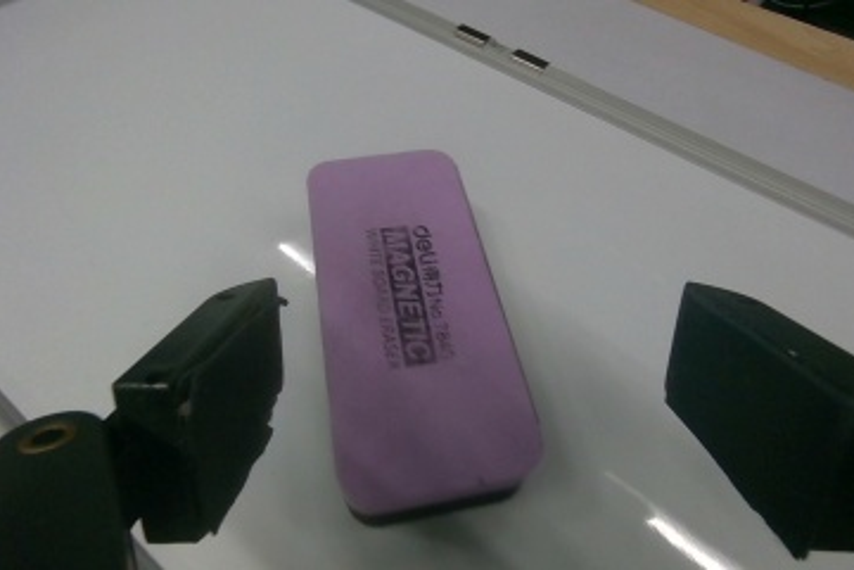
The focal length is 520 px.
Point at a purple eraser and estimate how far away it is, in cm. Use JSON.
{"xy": [432, 414], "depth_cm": 12.7}
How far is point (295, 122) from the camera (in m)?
0.22
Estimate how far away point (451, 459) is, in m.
0.12
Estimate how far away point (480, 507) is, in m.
0.14
